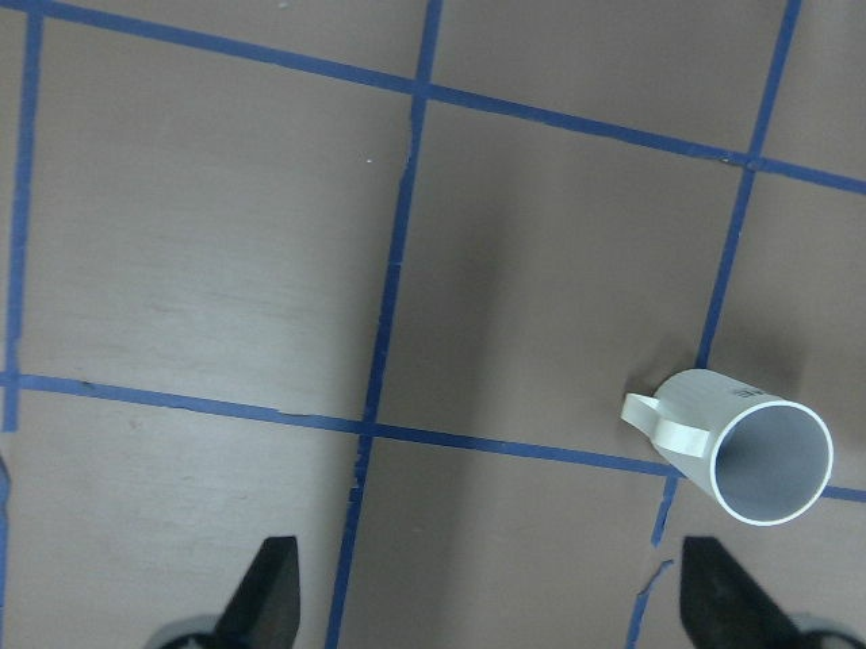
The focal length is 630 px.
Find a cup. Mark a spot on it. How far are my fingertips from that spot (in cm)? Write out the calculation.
Where the fingertips would meet: at (485, 551), depth ≈ 16.0 cm
Cup: at (755, 449), depth ≈ 45.6 cm
Forward = object depth - fingertip depth = 45.6 - 16.0 = 29.6 cm
Right of the fingertips ≈ 22.0 cm
Down from the fingertips ≈ 3.2 cm
Distance = √(forward² + right² + down²) = √(29.6² + 22.0² + 3.2²) = 37.0 cm
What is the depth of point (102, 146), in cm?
40.3
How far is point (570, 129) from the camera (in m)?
0.437
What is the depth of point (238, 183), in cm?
41.7
